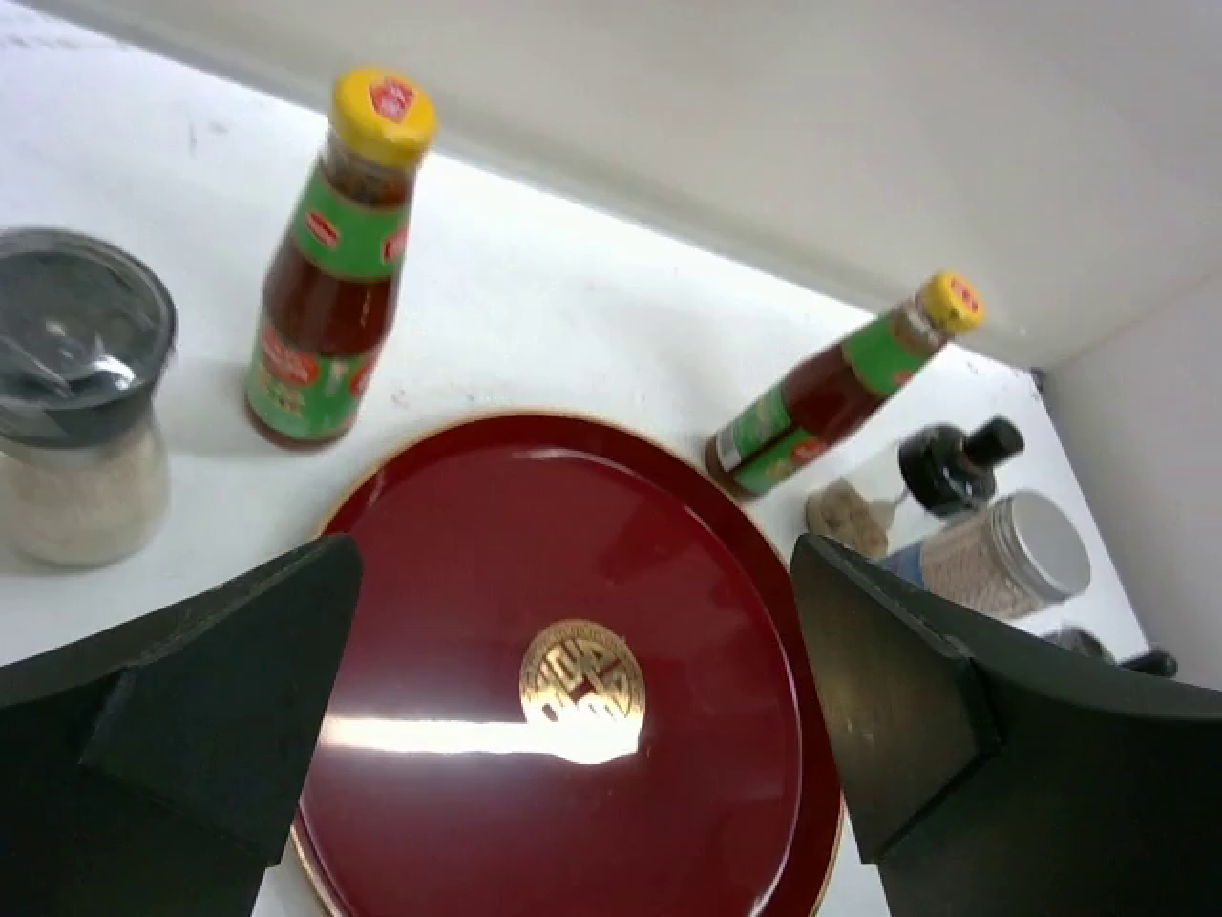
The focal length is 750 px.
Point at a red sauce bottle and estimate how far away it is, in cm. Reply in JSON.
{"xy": [333, 276], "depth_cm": 27.2}
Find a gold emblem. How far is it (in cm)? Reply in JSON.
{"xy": [579, 677], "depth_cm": 38.0}
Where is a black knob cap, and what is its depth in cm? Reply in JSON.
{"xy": [999, 440], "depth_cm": 41.7}
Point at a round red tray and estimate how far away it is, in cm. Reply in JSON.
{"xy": [575, 725], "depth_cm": 36.7}
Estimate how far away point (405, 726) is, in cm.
32.9
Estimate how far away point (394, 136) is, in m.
0.231
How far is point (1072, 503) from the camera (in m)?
0.712
